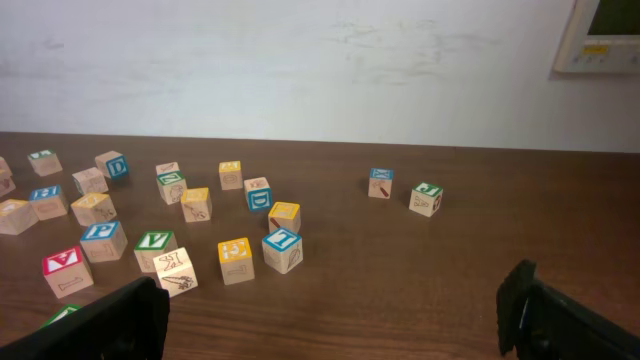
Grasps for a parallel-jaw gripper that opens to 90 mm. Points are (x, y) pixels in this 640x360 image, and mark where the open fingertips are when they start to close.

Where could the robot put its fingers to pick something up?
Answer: [[259, 243], [310, 272]]

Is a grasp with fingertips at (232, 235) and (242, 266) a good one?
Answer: No

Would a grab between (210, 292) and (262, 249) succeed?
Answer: No

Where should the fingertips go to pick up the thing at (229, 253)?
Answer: [[217, 260], [244, 283]]

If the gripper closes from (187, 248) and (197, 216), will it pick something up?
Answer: No

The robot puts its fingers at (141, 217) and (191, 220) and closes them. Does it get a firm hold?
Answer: No

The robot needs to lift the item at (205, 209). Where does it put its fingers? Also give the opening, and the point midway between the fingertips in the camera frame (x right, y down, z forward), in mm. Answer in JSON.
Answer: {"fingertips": [[174, 209], [222, 213]], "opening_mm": 66, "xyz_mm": [-153, 42, 416]}

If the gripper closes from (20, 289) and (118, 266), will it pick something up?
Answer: Yes

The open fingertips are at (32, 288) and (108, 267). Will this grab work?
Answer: Yes

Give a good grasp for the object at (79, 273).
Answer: [[37, 290], [102, 264]]

